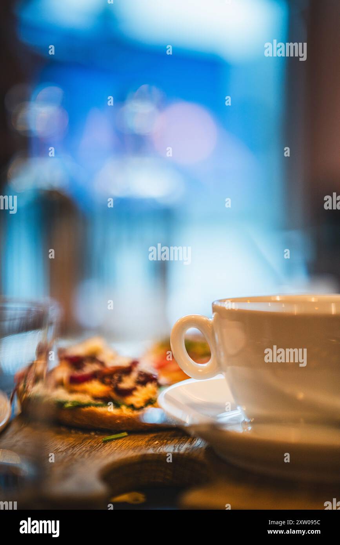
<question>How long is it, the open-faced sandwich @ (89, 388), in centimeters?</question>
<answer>9.7 centimeters</answer>
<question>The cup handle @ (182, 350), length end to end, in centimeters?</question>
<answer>4.0 centimeters</answer>
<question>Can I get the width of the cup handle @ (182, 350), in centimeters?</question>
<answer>2.7 centimeters</answer>
